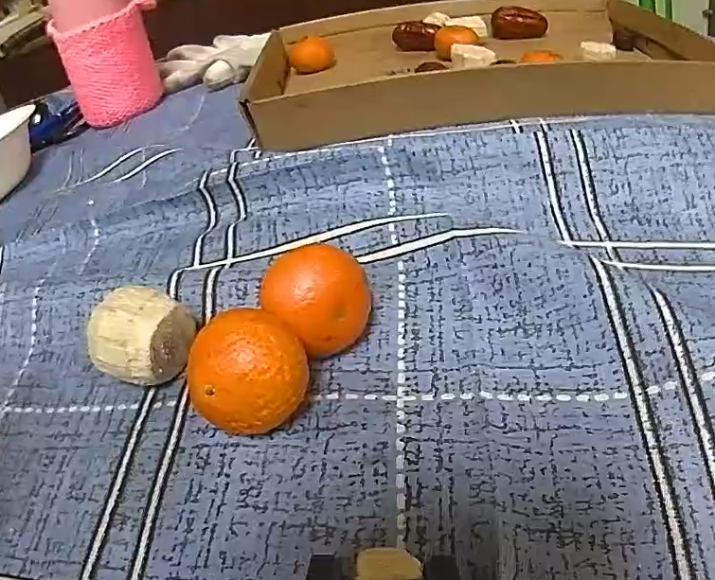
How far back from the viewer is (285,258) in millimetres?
178

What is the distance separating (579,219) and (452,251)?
58 millimetres

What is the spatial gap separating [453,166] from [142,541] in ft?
0.636

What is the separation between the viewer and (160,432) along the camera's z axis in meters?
0.172

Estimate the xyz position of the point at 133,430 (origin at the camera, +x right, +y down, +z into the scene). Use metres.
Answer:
(-0.074, 0.043, 0.176)

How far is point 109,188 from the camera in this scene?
344 mm

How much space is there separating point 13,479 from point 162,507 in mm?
67

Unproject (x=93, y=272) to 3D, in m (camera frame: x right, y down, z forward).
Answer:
(-0.123, -0.013, 0.254)

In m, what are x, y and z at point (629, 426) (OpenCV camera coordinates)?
(0.073, 0.034, 0.142)

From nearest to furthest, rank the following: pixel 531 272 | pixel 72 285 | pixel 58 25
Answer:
1. pixel 531 272
2. pixel 72 285
3. pixel 58 25

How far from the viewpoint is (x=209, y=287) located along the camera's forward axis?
0.744ft

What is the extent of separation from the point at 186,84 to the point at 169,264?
333 mm

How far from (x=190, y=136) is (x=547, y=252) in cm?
27.9

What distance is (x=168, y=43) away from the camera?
2.782 feet

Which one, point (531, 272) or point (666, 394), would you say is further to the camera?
point (531, 272)

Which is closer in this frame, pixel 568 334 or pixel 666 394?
pixel 666 394

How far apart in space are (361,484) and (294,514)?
0.062ft

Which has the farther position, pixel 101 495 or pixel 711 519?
pixel 101 495

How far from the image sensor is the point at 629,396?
0.148 metres

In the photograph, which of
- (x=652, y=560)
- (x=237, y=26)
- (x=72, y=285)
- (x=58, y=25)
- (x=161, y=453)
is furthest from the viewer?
(x=237, y=26)

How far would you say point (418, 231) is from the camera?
8.93 inches

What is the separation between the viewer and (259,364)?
15.1 centimetres

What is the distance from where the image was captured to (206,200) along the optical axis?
0.918 feet
